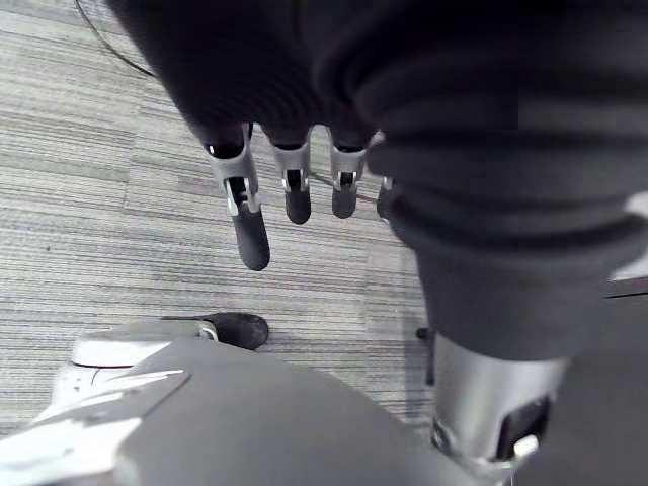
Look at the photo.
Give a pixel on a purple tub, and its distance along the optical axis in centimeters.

purple tub not visible

Say which is more distant from the camera: the spot at (213, 395) or the spot at (71, 102).

the spot at (71, 102)

Does the spot at (34, 49) fall at a range of less than 30 centimeters from the camera? (yes/no)

no

Quick sanity check: the floor at (102, 203) more than 80 centimeters out from the camera? (yes/no)

no

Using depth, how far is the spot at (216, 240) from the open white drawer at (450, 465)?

no open white drawer visible

